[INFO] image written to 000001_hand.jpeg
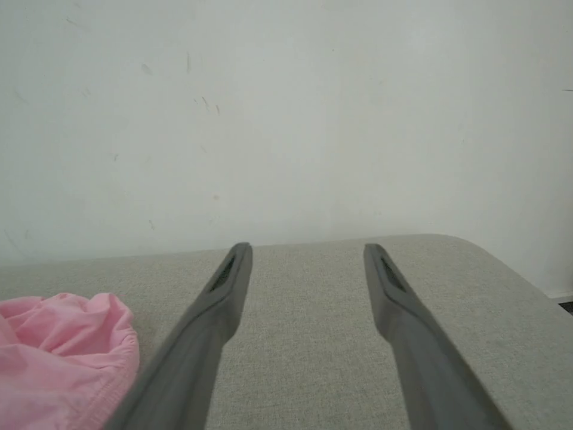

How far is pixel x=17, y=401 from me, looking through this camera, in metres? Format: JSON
{"result_m": 0.179}
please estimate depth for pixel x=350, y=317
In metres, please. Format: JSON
{"result_m": 0.292}
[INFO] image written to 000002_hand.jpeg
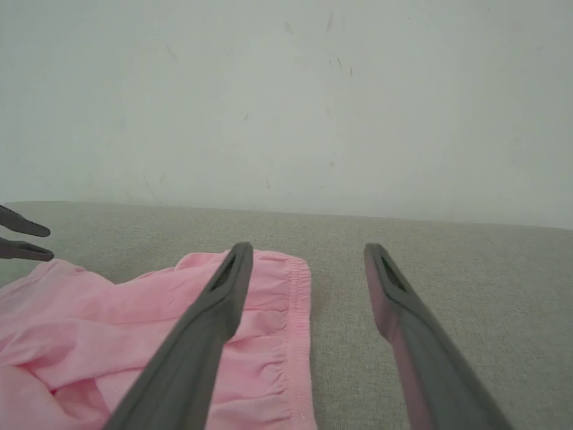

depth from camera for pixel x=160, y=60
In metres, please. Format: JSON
{"result_m": 0.495}
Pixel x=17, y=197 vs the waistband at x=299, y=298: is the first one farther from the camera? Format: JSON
{"result": true}
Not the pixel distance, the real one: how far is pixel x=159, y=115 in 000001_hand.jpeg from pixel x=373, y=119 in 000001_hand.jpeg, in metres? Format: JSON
{"result_m": 0.342}
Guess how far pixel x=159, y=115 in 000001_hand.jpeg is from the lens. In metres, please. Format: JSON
{"result_m": 0.468}
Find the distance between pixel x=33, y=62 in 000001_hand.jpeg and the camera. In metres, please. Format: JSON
{"result_m": 0.426}
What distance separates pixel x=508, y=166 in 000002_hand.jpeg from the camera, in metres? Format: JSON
{"result_m": 0.453}
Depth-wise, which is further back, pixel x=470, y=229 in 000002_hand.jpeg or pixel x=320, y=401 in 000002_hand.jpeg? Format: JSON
{"result": "pixel x=470, y=229 in 000002_hand.jpeg"}
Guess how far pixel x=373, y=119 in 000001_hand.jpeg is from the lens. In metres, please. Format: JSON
{"result_m": 0.487}
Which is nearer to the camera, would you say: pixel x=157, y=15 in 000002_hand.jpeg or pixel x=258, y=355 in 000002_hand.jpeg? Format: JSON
{"result": "pixel x=258, y=355 in 000002_hand.jpeg"}
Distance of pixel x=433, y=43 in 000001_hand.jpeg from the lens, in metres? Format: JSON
{"result_m": 0.442}
